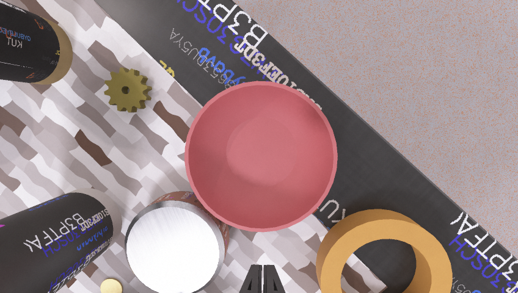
Image-frame vertical shift to point the jaws at the coin ... down
end effector approach distance the can (inches) ... 3.1
L/R of the gear w.r.t. gripper ... left
the bowl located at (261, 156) alignment move from the gripper axis (inches; use signs: + is right and up) ... [-0.1, 1.7]
gripper tip distance to the roll of tape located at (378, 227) (inches) ... 5.1
the coin forward offset from fingertips along the tool axis (inches) ... 4.4
gripper advance to level with the bowl (inches) ... 4.3
the can side relative to gripper (left/right) ... left
